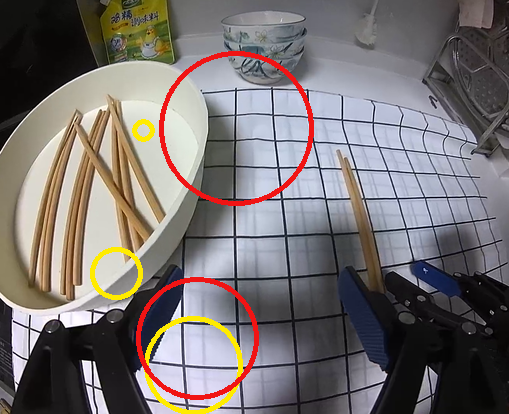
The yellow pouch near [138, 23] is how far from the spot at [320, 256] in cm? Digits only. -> 45.3
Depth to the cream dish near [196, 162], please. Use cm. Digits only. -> 16.0
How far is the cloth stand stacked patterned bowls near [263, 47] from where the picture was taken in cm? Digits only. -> 25.3
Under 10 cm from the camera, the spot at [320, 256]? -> No.
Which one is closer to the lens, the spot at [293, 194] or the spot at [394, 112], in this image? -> spot at [293, 194]
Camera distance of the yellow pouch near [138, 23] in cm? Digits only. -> 28.7
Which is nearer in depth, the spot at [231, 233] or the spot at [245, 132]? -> spot at [231, 233]
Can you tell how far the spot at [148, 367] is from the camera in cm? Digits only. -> 16.0
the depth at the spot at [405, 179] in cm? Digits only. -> 26.4
